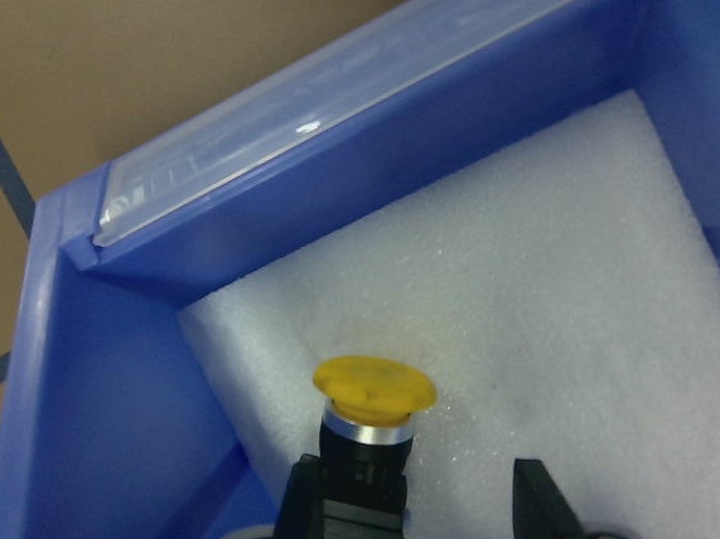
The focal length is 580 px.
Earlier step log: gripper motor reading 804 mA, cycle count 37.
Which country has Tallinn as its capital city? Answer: Estonia
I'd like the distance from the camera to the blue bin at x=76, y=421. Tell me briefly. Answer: Roughly 15.5 cm from the viewpoint.
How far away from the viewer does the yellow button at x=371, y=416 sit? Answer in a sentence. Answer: It's 17.4 cm away.
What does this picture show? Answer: It shows a close view into a blue plastic bin lined with white foam, with a yellow-capped black part near the dark gripper fingers at the bottom.
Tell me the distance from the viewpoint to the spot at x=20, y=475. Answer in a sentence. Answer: It's about 13.5 cm away.
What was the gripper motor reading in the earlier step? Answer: 804 mA
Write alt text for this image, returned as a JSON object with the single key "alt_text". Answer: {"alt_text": "A yellow-topped black part with a silver ring above white foam in a blue plastic bin"}
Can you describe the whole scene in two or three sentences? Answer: A blue plastic bin with a clear plastic strip along one edge sits on a brown surface, and its base is lined with white foam. Near the bottom of the view is a black part with a silver ring and a round yellow cap. Dark gripper fingers reach in from the bottom edge.
